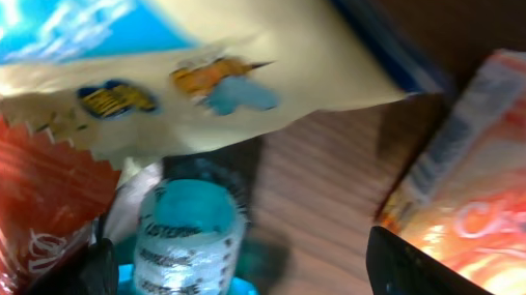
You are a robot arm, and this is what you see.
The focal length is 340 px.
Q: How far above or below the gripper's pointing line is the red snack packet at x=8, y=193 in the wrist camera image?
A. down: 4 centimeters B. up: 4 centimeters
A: B.
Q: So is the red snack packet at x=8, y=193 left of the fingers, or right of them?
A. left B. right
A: A.
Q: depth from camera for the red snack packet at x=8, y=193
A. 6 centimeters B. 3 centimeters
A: A.
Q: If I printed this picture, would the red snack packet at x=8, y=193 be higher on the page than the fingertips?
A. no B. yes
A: B.
